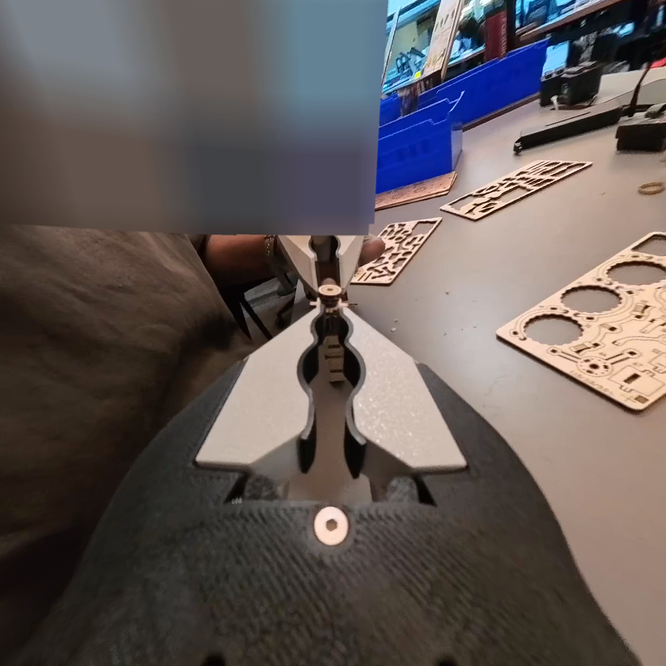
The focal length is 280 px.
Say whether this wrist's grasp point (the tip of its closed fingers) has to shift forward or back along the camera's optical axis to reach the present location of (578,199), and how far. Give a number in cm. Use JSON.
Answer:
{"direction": "forward", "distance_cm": 16.5}

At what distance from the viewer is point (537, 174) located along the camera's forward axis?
1.300 ft

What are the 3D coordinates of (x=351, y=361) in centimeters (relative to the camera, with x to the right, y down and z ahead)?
(0.7, 1.0, 10.3)

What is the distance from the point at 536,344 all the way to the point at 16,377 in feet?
1.00

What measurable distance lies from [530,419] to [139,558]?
7.51 inches

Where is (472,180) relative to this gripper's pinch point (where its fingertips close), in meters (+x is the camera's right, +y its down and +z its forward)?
(0.241, -0.250, 0.331)

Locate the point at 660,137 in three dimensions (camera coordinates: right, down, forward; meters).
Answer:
(0.376, -0.224, 0.321)

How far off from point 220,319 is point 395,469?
281mm

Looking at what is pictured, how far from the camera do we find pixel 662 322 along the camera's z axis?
176 mm

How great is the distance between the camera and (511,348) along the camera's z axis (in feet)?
0.68

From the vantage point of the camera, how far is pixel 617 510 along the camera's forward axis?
0.405 ft

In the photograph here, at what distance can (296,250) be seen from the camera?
7.68 inches

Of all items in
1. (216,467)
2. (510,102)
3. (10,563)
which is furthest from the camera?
(510,102)

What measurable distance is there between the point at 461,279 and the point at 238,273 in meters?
0.29

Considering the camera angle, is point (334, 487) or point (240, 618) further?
point (334, 487)

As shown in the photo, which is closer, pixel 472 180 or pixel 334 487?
pixel 334 487

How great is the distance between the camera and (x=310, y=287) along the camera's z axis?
0.609ft

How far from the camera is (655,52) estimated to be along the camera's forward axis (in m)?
1.58

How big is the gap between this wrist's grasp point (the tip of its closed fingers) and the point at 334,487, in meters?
0.12

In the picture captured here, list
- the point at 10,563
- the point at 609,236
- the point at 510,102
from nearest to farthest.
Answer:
the point at 10,563
the point at 609,236
the point at 510,102

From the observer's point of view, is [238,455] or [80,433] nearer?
[238,455]

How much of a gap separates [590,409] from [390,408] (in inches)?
6.02

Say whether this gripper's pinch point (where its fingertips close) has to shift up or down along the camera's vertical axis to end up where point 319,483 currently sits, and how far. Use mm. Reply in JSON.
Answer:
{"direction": "down", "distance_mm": 114}

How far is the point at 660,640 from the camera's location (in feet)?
0.32

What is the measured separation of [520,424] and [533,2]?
5.60m

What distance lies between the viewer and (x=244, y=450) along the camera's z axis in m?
0.07

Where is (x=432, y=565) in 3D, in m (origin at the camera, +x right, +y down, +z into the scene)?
(0.016, 0.038, 0.045)
